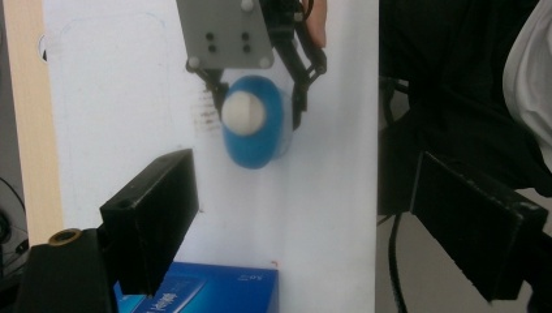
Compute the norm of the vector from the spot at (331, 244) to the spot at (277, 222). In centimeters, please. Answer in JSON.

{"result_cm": 8.4}

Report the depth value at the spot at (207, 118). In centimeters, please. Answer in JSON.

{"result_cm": 41.8}

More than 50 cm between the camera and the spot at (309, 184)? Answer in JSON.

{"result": false}

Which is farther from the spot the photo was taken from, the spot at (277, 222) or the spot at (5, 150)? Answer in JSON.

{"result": "spot at (5, 150)"}

